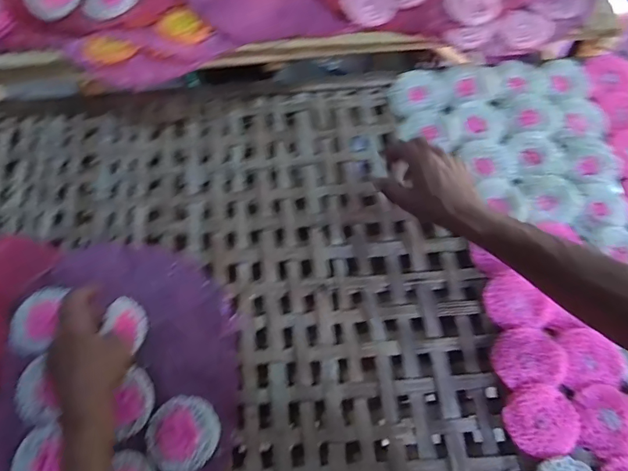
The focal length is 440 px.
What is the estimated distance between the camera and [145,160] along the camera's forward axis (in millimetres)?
659

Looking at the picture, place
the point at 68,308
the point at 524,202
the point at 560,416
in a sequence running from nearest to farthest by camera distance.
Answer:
the point at 68,308 < the point at 560,416 < the point at 524,202

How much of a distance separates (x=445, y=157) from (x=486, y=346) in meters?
0.236

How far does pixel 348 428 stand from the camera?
1.718ft

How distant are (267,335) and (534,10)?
0.628 meters

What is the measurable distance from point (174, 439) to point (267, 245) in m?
0.259

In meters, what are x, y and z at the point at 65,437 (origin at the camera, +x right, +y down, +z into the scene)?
(-0.237, 0.193, 0.420)

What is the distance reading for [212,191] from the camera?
640 millimetres

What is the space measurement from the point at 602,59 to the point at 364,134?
1.211 feet

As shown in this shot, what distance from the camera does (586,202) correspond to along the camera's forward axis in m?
0.596

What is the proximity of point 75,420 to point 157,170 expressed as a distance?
358mm

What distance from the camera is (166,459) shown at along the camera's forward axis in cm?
50.2

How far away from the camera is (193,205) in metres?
0.632

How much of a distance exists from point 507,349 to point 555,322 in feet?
0.224

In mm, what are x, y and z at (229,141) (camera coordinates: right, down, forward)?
(-128, -142, 665)

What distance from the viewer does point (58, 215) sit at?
0.623 metres

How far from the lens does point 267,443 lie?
0.523m

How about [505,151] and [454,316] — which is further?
[505,151]

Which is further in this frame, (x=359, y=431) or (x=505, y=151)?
(x=505, y=151)

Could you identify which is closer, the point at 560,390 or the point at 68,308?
the point at 68,308

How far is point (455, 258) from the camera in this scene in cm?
58.9

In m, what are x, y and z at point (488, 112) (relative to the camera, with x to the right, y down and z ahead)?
(0.255, -0.180, 0.656)

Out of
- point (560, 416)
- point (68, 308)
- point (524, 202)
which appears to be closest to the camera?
point (68, 308)
